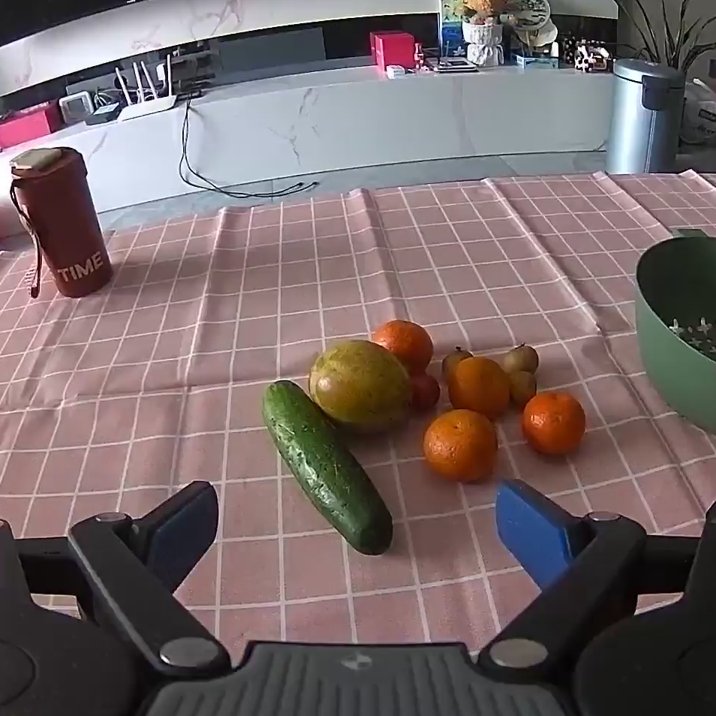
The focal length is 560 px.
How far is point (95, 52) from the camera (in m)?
1.652
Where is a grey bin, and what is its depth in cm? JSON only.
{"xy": [646, 114], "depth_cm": 146.0}
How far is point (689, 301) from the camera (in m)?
0.438
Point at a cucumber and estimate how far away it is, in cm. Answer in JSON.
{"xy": [334, 479], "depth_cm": 32.5}
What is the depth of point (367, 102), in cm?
169.6
